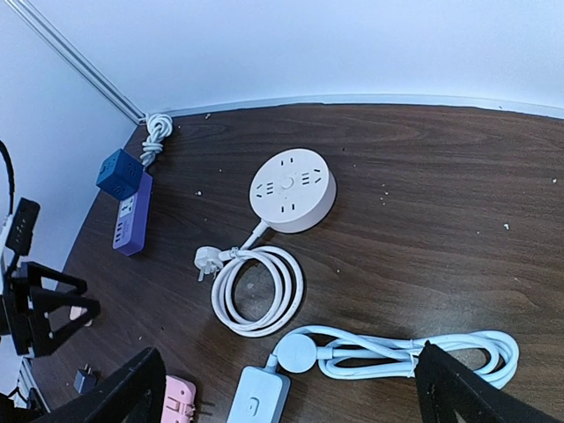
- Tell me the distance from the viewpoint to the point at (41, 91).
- ~19.5 inches.
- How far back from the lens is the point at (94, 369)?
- ~14.9 inches.
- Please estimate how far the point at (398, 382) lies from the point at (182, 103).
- ~25.6 inches.
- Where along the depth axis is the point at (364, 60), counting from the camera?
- ~14.3 inches.
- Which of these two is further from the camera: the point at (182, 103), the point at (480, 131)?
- The point at (182, 103).
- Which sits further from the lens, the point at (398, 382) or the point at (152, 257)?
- The point at (152, 257).
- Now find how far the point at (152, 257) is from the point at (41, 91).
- ~20.0 inches.
